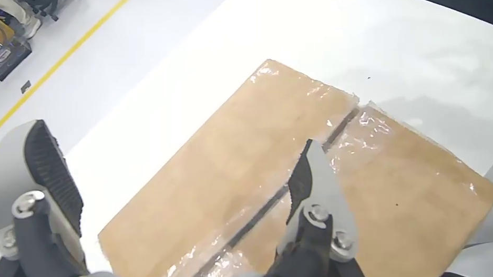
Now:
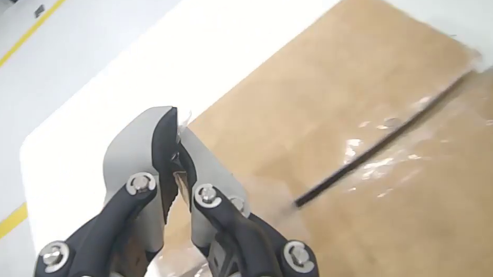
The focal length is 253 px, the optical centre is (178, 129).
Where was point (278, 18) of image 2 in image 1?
[228, 80]
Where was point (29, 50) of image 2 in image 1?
[15, 123]
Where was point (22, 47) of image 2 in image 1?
[9, 120]
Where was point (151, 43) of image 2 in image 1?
[125, 110]
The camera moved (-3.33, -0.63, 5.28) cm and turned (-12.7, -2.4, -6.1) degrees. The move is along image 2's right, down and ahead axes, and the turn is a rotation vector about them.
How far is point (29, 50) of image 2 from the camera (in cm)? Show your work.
In image 1: (15, 123)
Lens distortion: small
Without the rotation = (15, 123) rotated by (12.7, 2.4, 6.1) degrees = (28, 49)
Shift in x = 28 − 29 = -1 px, too small to triangulate
Depth ≈ 199.6 cm
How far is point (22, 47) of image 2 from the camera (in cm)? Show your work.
In image 1: (9, 120)
Lens distortion: small
Without the rotation = (9, 120) rotated by (12.7, 2.4, 6.1) degrees = (22, 46)
Shift in y = 46 − 47 = -1 px, too small to triangulate
Depth ≈ 205.4 cm
